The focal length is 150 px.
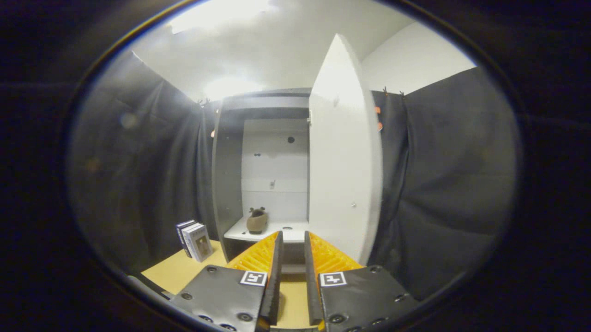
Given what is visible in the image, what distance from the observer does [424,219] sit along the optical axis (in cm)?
62.7

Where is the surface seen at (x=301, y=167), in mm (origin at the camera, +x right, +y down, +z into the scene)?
(11, -29, 784)

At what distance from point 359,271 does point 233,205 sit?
0.67 metres

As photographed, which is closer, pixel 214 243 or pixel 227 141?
pixel 227 141

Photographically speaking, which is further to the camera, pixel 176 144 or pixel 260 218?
pixel 176 144

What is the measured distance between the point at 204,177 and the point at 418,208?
1419 millimetres

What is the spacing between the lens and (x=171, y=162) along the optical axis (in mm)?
747

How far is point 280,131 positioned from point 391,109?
71.8 cm

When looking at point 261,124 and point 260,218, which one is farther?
point 261,124

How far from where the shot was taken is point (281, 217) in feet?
2.52

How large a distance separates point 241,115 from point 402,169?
954mm

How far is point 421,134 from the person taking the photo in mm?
654

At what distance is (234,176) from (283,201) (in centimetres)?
29.2

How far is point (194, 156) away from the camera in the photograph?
0.90m

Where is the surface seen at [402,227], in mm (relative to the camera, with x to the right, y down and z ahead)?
(672, 412, 754)

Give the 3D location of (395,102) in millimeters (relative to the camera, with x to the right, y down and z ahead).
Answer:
(629, -526, 749)

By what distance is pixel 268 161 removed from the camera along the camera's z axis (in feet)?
2.54

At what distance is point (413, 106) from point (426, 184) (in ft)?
1.86

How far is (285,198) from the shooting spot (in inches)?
30.63

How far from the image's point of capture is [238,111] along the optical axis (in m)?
0.56

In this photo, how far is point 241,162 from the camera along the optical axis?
2.476ft
